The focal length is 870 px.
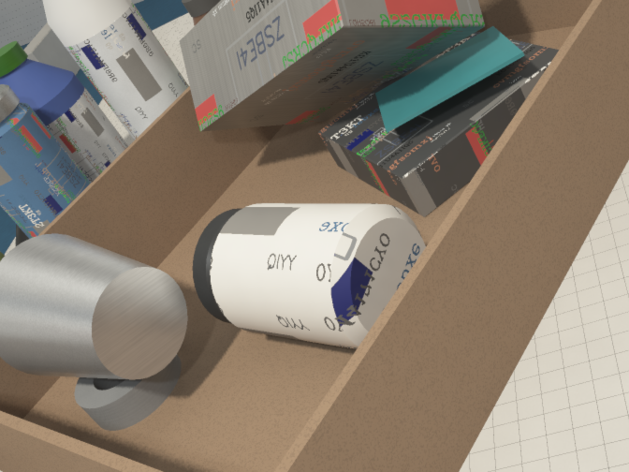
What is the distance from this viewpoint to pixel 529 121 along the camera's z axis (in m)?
0.36

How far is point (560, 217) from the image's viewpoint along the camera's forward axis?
0.38 metres

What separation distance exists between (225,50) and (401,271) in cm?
21.3

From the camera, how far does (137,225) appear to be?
0.58 m

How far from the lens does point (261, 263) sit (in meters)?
0.40

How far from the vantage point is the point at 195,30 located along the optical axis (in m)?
0.56

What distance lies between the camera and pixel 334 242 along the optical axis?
37.4 cm

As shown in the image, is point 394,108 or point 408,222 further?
point 394,108

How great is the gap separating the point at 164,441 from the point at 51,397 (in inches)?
4.77

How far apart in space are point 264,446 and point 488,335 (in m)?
0.12

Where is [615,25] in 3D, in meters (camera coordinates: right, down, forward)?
(0.145, -0.101, 0.415)

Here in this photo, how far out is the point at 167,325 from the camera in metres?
0.44

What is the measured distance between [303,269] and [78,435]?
0.19 meters

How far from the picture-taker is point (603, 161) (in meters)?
0.41

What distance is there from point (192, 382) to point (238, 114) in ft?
0.59

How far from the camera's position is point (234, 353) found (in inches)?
18.38

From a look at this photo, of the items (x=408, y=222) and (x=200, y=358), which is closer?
(x=408, y=222)

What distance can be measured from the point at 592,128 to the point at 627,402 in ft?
0.46

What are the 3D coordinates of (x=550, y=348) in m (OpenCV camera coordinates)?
(0.098, 0.047, 0.360)

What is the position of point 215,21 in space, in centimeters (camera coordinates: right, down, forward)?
(-6.1, -13.2, 53.8)
